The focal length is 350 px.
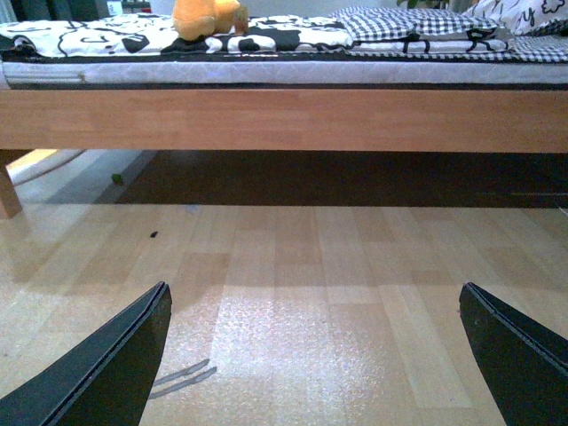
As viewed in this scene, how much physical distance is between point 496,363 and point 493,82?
107.2 centimetres

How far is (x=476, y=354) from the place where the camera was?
94 millimetres

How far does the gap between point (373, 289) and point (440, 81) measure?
584 mm

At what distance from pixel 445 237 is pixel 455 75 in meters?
0.462

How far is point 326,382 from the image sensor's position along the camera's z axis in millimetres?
670

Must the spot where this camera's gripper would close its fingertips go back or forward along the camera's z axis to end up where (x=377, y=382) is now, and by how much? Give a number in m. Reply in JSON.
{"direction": "forward", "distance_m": 0.566}

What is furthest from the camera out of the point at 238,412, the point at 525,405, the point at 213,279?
the point at 213,279

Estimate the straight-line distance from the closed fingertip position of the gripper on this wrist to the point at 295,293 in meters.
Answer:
0.810

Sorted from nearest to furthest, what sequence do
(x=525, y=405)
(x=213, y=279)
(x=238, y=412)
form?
(x=525, y=405) < (x=238, y=412) < (x=213, y=279)

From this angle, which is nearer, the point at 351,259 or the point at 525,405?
the point at 525,405

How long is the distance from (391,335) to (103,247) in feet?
2.748

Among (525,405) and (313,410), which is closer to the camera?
(525,405)

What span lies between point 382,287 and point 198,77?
0.732 meters

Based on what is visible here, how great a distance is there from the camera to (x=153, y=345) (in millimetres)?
89

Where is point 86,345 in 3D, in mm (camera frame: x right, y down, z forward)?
(-42, 27, 74)

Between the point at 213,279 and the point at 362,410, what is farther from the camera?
the point at 213,279

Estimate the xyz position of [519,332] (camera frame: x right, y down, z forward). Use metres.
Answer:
(0.053, 0.026, 0.079)

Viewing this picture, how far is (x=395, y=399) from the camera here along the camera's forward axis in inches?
24.95

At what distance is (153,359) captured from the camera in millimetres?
90

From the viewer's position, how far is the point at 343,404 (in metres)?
0.631

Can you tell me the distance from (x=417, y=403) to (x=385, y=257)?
43.6cm

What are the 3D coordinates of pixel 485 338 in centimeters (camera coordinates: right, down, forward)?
(5.2, 3.1, 9.0)

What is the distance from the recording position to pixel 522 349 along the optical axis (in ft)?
0.256

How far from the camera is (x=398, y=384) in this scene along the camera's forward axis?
0.661 metres

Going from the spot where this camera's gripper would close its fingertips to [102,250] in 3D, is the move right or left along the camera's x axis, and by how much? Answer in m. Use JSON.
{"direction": "left", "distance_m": 0.539}

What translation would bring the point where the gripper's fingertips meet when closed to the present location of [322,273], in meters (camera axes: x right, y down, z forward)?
(0.096, 0.130, 0.850)

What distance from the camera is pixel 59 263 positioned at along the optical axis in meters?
0.983
